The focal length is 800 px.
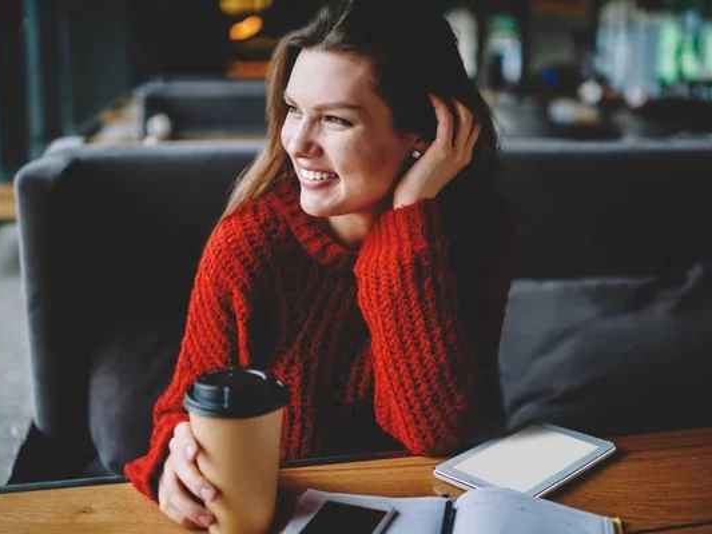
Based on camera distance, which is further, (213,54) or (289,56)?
(213,54)

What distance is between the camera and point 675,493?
904 mm

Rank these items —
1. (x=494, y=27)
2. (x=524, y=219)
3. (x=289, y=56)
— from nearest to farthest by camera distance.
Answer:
(x=289, y=56)
(x=524, y=219)
(x=494, y=27)

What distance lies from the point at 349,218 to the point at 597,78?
9653mm

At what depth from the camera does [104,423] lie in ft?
5.68

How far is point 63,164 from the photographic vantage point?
173cm

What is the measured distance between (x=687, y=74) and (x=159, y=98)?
8371 millimetres

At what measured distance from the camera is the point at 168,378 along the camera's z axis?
177cm

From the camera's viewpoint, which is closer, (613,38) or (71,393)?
(71,393)

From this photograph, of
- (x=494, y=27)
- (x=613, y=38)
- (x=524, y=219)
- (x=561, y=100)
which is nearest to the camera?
(x=524, y=219)

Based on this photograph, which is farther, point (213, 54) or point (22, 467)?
point (213, 54)

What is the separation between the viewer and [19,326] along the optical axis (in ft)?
8.86

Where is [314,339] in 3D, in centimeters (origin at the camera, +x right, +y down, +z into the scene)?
(-6, 11, 124)

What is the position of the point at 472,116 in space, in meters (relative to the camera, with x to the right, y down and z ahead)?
(0.19, -0.24, 1.28)

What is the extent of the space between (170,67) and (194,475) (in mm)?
11021

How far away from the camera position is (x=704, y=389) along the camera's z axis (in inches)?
68.6

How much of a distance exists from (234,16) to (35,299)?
10.3 m

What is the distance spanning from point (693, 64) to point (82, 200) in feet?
35.0

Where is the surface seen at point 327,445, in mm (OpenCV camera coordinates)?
(-44, 281, 1253)

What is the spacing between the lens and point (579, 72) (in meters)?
13.3

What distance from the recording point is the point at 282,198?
1283 millimetres

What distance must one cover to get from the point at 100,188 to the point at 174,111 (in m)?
3.42

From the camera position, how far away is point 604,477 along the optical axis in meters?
0.94
